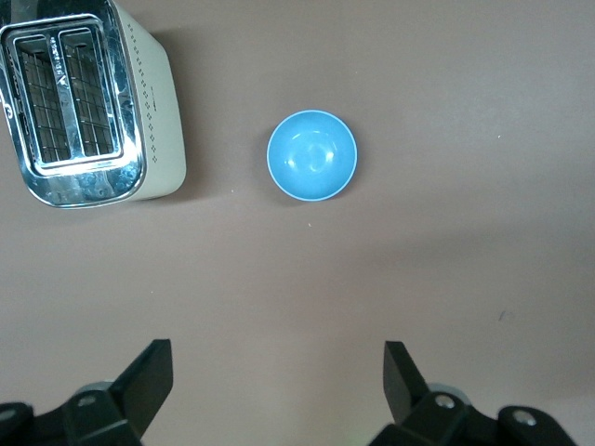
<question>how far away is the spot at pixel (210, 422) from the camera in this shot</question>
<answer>655 millimetres.</answer>
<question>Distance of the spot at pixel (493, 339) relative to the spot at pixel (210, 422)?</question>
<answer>530 millimetres.</answer>
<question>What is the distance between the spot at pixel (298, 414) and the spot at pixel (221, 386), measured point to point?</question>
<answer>149 millimetres.</answer>
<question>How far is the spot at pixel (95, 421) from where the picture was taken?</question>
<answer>94 millimetres.</answer>
